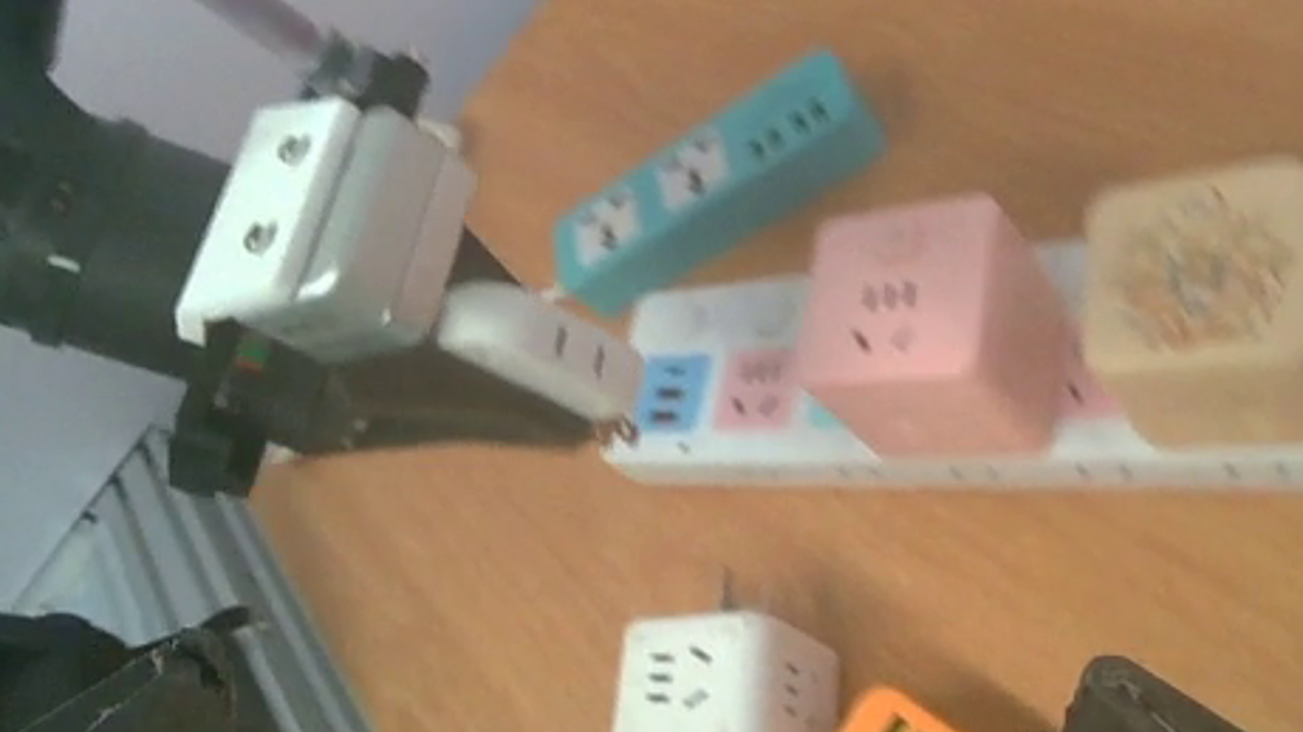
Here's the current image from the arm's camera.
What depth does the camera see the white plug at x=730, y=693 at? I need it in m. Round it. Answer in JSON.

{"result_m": 0.33}

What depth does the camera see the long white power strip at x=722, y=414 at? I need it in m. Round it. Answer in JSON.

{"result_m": 0.42}

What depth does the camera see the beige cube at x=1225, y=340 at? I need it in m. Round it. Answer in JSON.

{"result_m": 0.26}

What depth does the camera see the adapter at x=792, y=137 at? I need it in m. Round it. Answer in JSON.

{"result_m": 0.47}

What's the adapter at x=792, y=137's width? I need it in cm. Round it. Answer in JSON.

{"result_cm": 5}

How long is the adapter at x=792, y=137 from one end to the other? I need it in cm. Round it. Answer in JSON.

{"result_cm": 16}

